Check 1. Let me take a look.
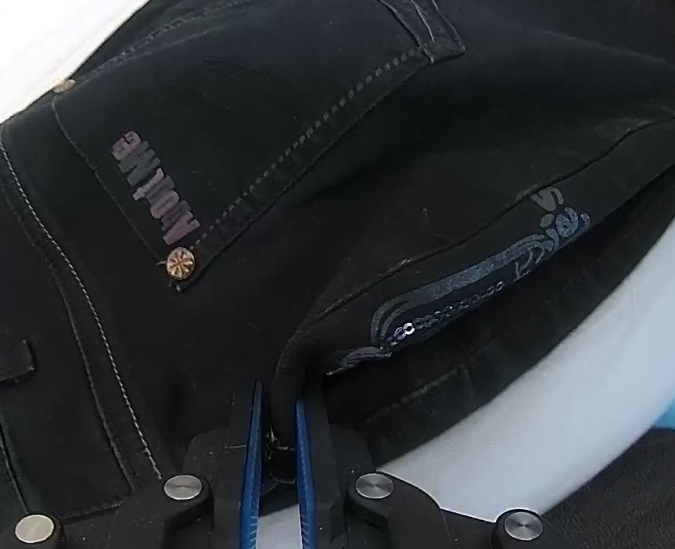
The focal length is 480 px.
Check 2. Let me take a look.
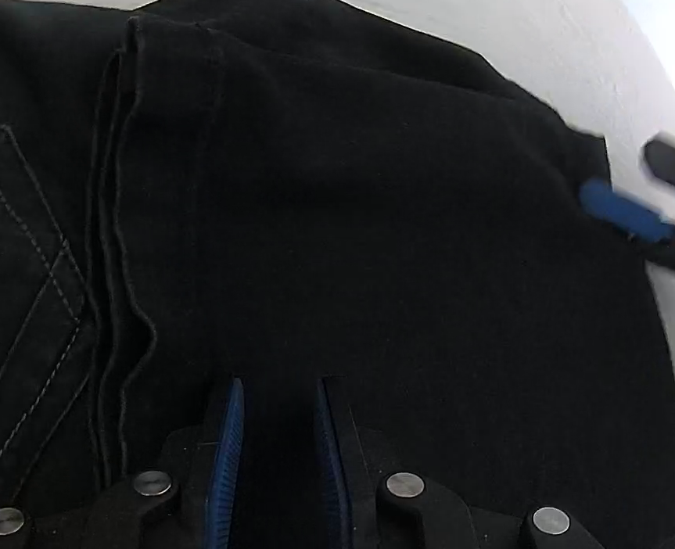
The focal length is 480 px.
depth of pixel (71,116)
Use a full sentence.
In camera coordinates, pixel (71,116) has a depth of 4.9 inches.
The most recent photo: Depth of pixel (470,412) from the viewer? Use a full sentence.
The distance between the lens and pixel (470,412) is 6.2 inches.
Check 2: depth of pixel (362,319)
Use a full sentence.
In camera coordinates, pixel (362,319) has a depth of 5.8 inches.
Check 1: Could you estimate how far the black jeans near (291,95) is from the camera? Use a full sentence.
As far as I can tell, the black jeans near (291,95) are 6.1 inches from the camera.
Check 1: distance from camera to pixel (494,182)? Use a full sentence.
From the lens, pixel (494,182) is about 5.7 inches away.
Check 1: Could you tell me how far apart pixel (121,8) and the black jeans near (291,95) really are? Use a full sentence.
Pixel (121,8) and the black jeans near (291,95) are 8.3 inches apart.
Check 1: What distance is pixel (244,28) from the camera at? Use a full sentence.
Pixel (244,28) is at a depth of 6.3 inches.
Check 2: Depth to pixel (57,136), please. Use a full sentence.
From where the picture was taken, pixel (57,136) is about 4.8 inches away.
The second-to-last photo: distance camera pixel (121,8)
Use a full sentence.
Along the camera's viewing axis, pixel (121,8) is 10.6 inches out.
